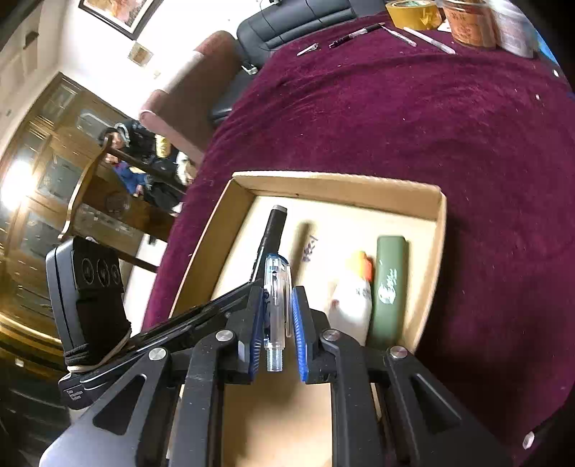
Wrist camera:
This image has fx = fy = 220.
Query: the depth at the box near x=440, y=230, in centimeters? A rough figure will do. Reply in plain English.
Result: The depth of the box near x=440, y=230 is 10 cm.
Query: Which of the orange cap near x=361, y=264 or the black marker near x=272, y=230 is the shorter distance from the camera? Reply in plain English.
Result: Between the orange cap near x=361, y=264 and the black marker near x=272, y=230, the one that comes first in depth is the orange cap.
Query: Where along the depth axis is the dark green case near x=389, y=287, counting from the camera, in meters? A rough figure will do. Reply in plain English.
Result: Measured from the camera, the dark green case near x=389, y=287 is 0.12 m away.
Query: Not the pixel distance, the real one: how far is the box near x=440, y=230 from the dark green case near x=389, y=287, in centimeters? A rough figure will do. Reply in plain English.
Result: The box near x=440, y=230 and the dark green case near x=389, y=287 are 5 cm apart.
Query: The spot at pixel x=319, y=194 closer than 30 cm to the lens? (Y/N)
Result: Y
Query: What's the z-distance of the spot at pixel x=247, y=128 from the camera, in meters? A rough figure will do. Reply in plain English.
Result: The camera is separated from the spot at pixel x=247, y=128 by 0.32 m.
